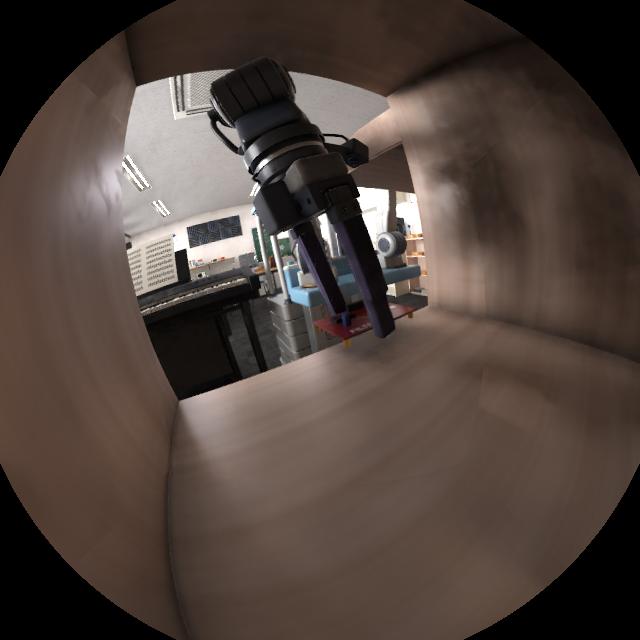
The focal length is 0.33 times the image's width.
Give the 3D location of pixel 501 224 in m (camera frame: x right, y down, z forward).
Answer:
(0.187, -0.098, 0.144)

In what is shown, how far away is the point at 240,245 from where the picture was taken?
17.288 feet

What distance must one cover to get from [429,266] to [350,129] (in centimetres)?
328.7

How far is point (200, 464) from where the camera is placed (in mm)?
87

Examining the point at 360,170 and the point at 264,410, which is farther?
the point at 360,170

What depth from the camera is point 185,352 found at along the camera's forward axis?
1.119 m

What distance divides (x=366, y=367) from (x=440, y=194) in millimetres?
222

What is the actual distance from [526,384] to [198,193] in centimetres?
484.5

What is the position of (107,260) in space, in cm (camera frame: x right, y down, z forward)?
(-13.1, -3.7, 7.9)

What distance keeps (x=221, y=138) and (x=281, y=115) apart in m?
0.059

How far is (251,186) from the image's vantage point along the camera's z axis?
3831mm

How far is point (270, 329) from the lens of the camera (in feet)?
8.732

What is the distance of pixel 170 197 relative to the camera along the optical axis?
286.1 cm

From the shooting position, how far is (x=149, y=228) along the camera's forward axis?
388.9 centimetres

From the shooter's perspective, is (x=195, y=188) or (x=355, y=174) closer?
(x=355, y=174)

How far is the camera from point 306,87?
3.857 ft

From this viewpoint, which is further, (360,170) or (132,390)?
(360,170)

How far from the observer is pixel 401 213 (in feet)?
10.004

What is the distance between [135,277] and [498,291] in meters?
1.517

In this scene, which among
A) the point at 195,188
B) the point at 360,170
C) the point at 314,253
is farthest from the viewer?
the point at 195,188

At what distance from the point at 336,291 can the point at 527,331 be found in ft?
0.705

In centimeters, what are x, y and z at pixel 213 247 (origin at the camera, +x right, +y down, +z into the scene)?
(-285.3, -194.2, 494.2)

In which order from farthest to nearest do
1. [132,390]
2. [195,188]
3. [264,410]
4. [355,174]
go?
1. [195,188]
2. [355,174]
3. [264,410]
4. [132,390]
